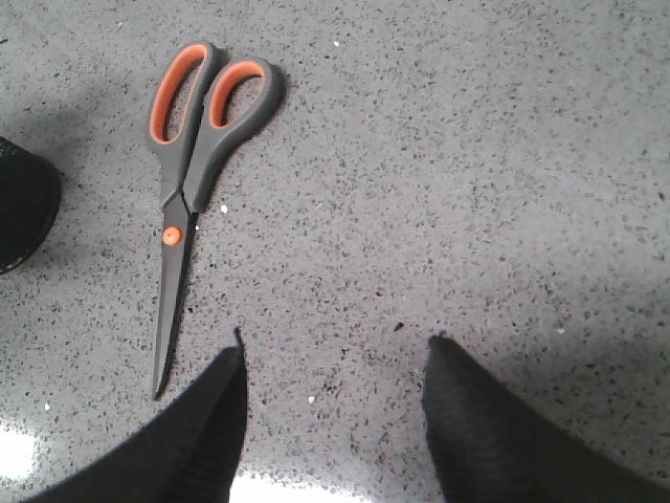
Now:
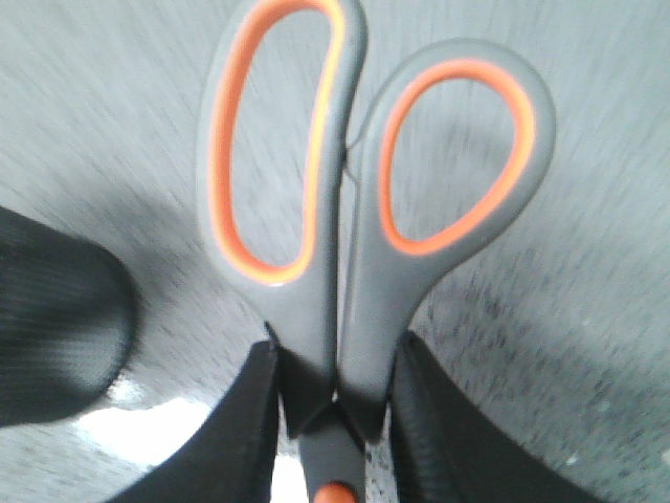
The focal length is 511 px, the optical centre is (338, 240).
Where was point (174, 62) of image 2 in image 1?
[65, 24]
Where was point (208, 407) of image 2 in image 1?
[114, 218]
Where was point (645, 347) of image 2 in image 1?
[408, 63]
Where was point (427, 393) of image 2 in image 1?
on the gripper
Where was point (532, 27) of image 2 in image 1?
out of view
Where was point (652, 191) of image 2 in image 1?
out of view
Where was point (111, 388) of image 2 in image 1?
[49, 230]
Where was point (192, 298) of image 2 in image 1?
[94, 157]
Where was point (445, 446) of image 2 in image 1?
on the gripper
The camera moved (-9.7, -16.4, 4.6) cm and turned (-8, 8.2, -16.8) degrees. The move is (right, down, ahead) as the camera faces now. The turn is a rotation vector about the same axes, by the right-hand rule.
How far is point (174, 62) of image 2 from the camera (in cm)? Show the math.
Match in image 1: (65, 24)
Lens distortion: small
Corrected for the turn = (65, 24) rotated by (8, -8.2, 16.8) degrees = (36, -187)
Parallax in y = -187 - 62 = -249 px
Pixels from centre = -187 - 240 = -427 px
Depth = (focal length * move down - pixels from centre * move ahead) / parallax = (511 * (-16.4) - (-427) * 4.6) / (-249) = (-8380.4 - (-1964.2)) / (-249) = -6416.2 / (-249) = 25.8 cm
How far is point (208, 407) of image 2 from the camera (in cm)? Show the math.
Match in image 1: (114, 218)
Lens distortion: small
Corrected for the turn = (114, 218) rotated by (8, -8.2, 16.8) degrees = (43, 59)
Parallax in y = 59 - 407 = -348 px
Pixels from centre = 59 - 240 = -181 px
Depth = (focal length * move down - pixels from centre * move ahead) / parallax = (511 * (-16.4) - (-181) * 4.6) / (-348) = (-8380.4 - (-832.6)) / (-348) = -7547.8 / (-348) = 21.7 cm
